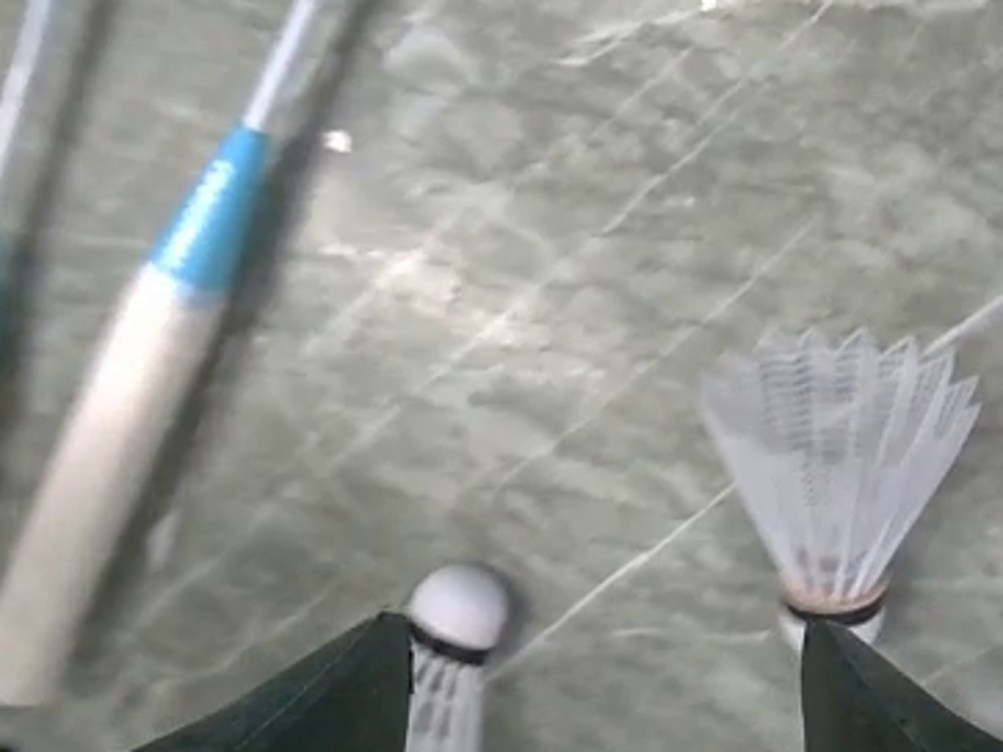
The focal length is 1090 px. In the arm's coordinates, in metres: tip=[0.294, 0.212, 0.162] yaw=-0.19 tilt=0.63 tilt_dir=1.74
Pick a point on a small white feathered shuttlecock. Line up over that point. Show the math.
Small white feathered shuttlecock: at (841, 435)
Spot straight below the gripper: (761, 431)
Offset right in the picture ≈ 0.021 m
Offset up in the picture ≈ 0.000 m
Picture right, in the arm's axes = (cos(yaw), sin(yaw)) = (cos(-0.19), sin(-0.19)) = (0.982, -0.189)
Picture up, in the arm's axes = (-sin(yaw), cos(yaw)) = (0.189, 0.982)
Move = offset right * picture right + offset up * picture up = 0.021 * (0.982, -0.189) + 0.000 * (0.189, 0.982) = (0.021, -0.004) m
Goal = tip + move = (0.294, 0.212) + (0.021, -0.004) = (0.315, 0.208) m
Distance to move = sqrt(0.021^2 + (-0.004)^2) = 0.021 m
Already lined up (within 0.02 m)? 0.021 >= 0.02, so no
